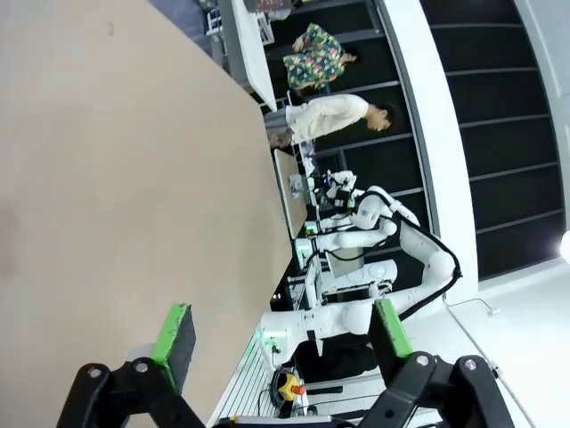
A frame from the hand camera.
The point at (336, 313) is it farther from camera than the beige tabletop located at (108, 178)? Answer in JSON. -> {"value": true}
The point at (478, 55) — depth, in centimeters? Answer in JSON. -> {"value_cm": 384}
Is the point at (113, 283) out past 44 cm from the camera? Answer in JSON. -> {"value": false}
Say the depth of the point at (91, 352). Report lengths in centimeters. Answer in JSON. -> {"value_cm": 21}
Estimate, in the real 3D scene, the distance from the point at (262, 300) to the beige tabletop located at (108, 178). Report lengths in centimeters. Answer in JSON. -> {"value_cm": 50}
